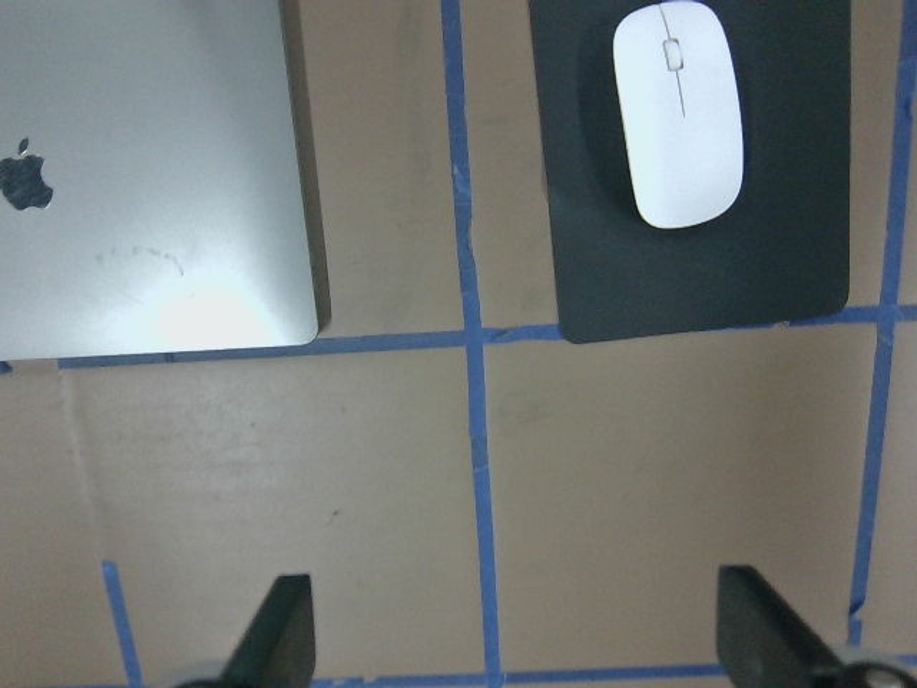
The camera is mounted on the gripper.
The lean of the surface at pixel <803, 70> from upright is 89 deg.
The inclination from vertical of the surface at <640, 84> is 80 deg.
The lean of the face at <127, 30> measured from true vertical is 90 deg.
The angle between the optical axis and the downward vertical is 15 deg.
